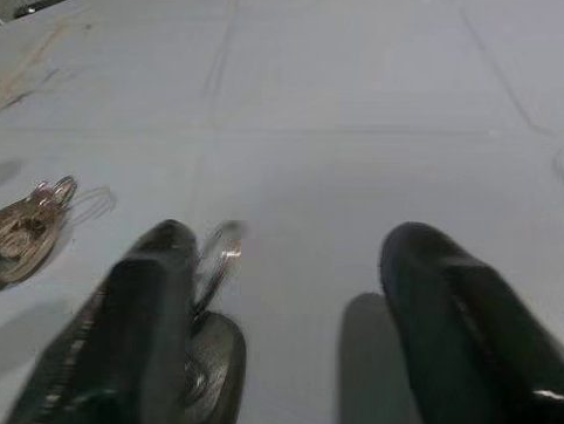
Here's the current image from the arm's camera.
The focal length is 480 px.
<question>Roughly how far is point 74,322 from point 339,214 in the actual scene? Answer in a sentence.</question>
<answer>The direct distance between point 74,322 and point 339,214 works out to 8.7 cm.</answer>
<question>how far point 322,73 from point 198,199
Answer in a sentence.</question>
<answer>Point 322,73 and point 198,199 are 8.4 cm apart.</answer>
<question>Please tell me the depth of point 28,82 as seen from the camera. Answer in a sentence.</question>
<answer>Point 28,82 sits 23.8 cm from the camera.</answer>
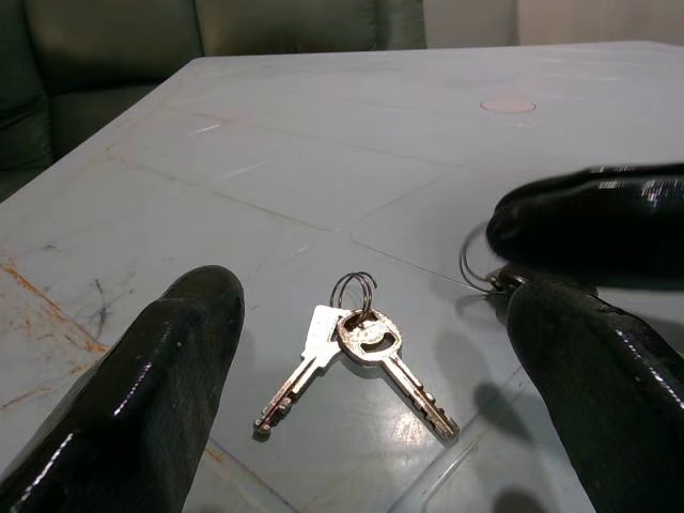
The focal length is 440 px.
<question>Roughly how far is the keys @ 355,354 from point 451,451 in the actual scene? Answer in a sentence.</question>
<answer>The direct distance between the keys @ 355,354 and point 451,451 works out to 4.2 cm.</answer>
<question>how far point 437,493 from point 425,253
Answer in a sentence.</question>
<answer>Point 437,493 and point 425,253 are 10.8 cm apart.</answer>
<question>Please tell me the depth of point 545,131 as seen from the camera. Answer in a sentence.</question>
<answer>Point 545,131 sits 33.1 cm from the camera.</answer>
